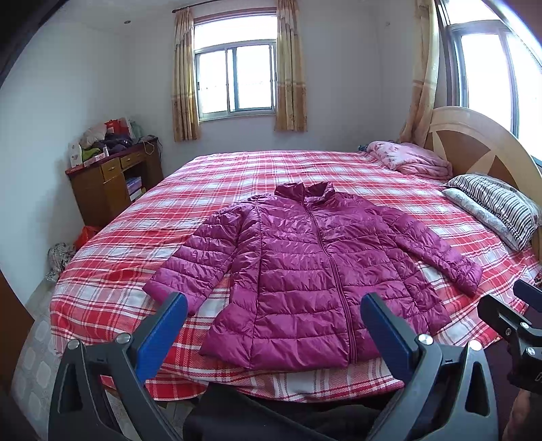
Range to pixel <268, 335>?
It's roughly 11.8 inches from the lens.
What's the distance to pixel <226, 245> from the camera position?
About 19.0 inches.
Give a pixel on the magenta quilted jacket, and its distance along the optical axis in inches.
<315, 268>, 15.9 inches
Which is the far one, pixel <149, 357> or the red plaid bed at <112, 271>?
The red plaid bed at <112, 271>, it's more distant.
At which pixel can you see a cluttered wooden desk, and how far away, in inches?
<112, 180>, 58.1 inches
